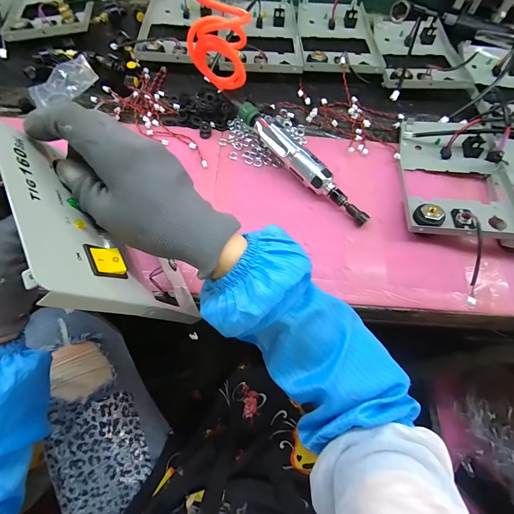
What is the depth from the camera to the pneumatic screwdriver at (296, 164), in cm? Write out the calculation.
Edge pixels: (241, 104), (365, 222)
Physical span across the view ≈ 25.4 cm
Span in the image = √((365 − 241)² + (222 − 104)²) = 171 px
Focal length ≈ 300 px
Depth = focal length × physical span / span in the image = 300 × 25.4 / 171 = 44.6 cm
